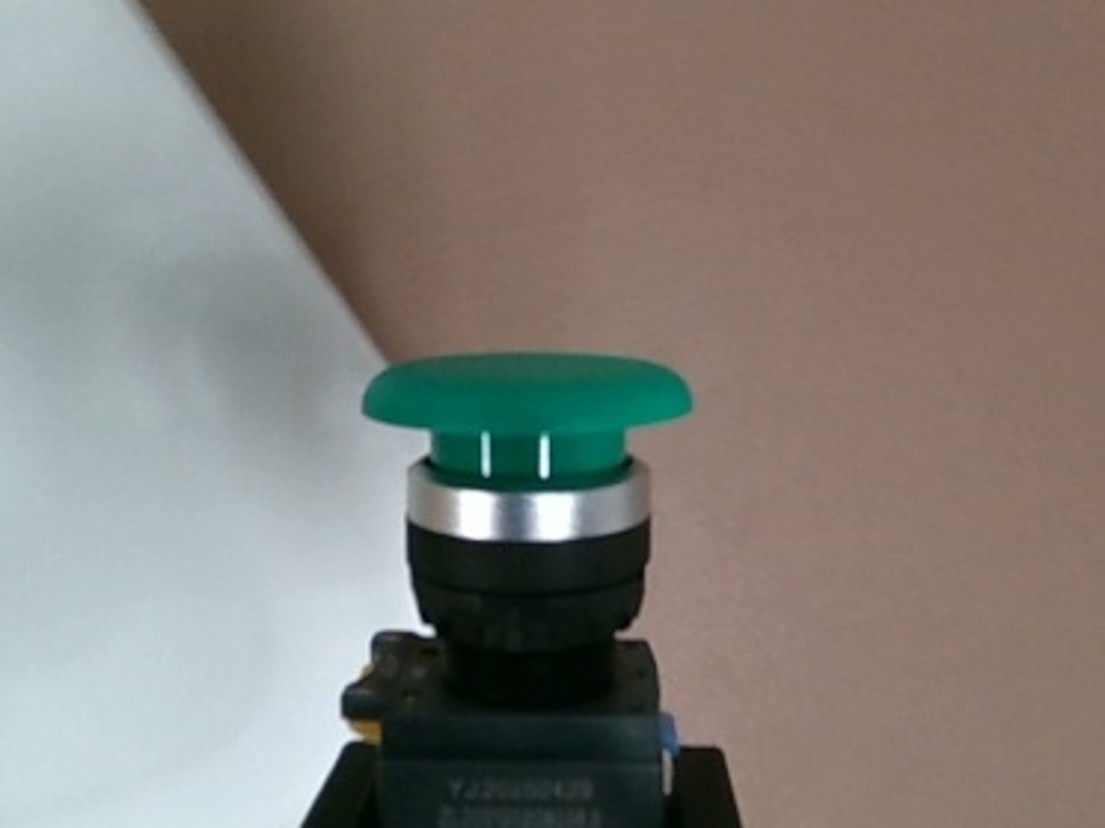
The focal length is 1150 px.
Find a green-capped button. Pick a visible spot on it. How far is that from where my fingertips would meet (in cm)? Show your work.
Where the fingertips would meet: at (540, 814), depth: about 16.4 cm
Green-capped button: at (512, 419), depth: about 12.5 cm
Forward = object depth - fingertip depth = 12.5 - 16.4 = -3.9 cm
Right of the fingertips: about 0.0 cm
Down from the fingertips: about -5.7 cm
Total distance = sqrt(forward^2 + right^2 + down^2) = sqrt((-3.9)^2 + 0.0^2 + (-5.7)^2) = 6.9 cm
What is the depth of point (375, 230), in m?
0.354
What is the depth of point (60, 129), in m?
0.277
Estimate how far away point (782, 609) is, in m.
0.378
